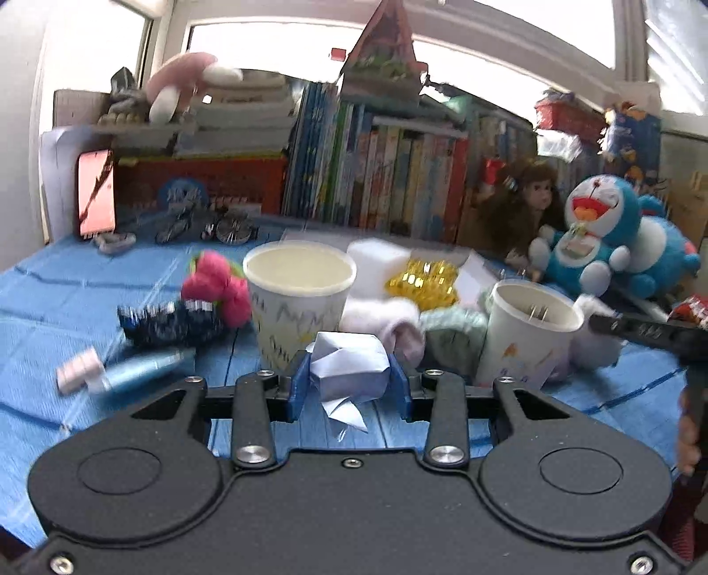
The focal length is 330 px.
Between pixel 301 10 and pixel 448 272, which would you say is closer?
pixel 448 272

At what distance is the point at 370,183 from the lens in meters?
0.646

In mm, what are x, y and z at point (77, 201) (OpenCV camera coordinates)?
(-492, -142, 429)

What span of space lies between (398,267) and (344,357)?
0.251 meters

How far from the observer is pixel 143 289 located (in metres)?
0.323

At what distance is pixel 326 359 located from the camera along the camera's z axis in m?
0.135

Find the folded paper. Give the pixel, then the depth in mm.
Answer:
(349,367), 130 mm

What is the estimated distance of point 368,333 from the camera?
0.238m

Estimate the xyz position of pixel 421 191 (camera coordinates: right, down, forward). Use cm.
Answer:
(14.8, -18.9, 67.7)

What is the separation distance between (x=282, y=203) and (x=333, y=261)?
399mm

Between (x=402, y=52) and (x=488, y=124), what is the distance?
25.3 cm

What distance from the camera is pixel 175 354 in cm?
21.2

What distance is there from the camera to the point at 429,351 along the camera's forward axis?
0.889 ft

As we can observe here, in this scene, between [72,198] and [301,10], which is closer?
[72,198]

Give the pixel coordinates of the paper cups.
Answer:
(301, 305)

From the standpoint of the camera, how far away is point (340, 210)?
654 millimetres

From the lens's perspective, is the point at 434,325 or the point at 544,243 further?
the point at 544,243

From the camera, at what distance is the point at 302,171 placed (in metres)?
0.588

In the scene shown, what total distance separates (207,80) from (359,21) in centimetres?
42.7
